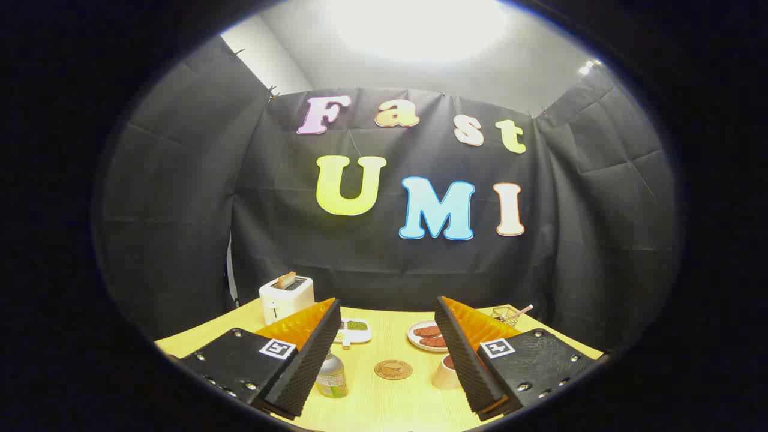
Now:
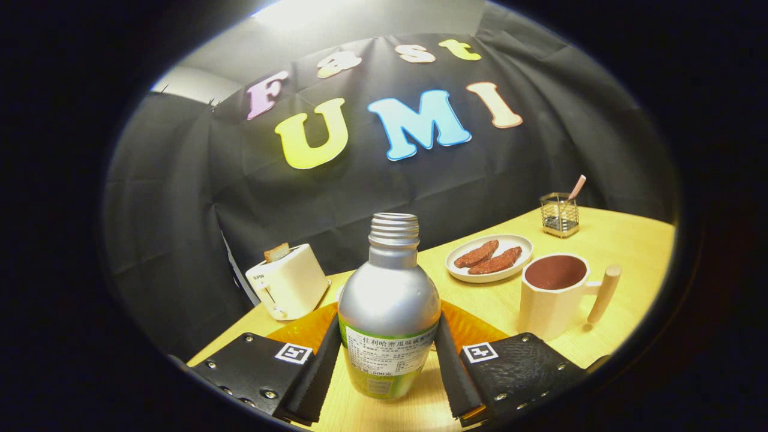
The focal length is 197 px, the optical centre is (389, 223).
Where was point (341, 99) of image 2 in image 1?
[383, 160]
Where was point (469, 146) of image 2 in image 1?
[467, 243]
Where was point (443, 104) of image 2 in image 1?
[465, 200]
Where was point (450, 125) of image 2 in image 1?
[461, 221]
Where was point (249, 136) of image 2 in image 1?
[291, 152]
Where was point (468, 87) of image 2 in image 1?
[494, 186]
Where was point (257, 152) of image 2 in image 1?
[294, 174]
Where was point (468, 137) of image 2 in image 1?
[470, 236]
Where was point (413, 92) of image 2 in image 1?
[446, 176]
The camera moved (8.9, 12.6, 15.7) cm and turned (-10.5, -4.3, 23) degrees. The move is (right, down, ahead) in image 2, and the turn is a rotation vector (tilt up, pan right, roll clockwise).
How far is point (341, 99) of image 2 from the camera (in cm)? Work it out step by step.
In image 1: (383, 160)
Lens distortion: too large to triangulate
Depth ≈ 63.6 cm
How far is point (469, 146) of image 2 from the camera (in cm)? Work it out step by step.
In image 1: (467, 243)
Lens distortion: too large to triangulate
Depth ≈ 64.7 cm
